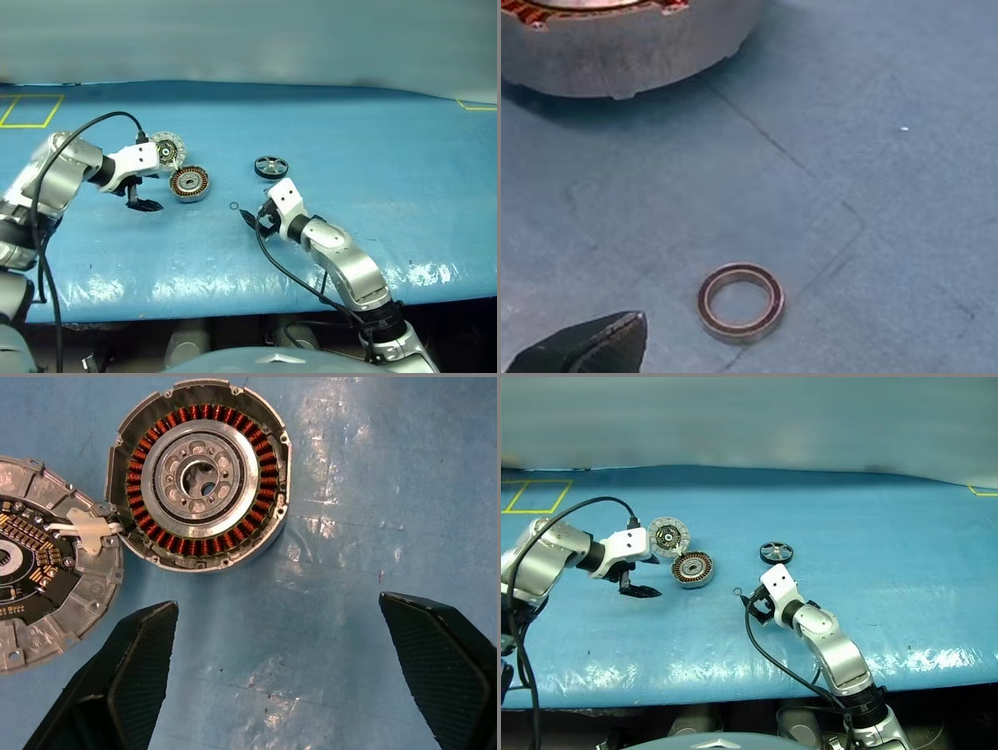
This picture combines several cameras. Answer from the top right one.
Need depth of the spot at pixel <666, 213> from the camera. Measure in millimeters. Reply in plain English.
The camera sees the spot at pixel <666, 213> at a depth of 180 mm.
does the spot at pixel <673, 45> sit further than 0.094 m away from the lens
Yep.
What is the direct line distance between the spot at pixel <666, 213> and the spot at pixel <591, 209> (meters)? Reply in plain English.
The straight-line distance between the spot at pixel <666, 213> and the spot at pixel <591, 209> is 0.02 m.
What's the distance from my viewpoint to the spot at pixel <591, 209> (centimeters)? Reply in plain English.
Relative to the camera, the spot at pixel <591, 209> sits at a depth of 18 cm.
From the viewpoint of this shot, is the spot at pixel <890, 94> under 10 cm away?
Nope.
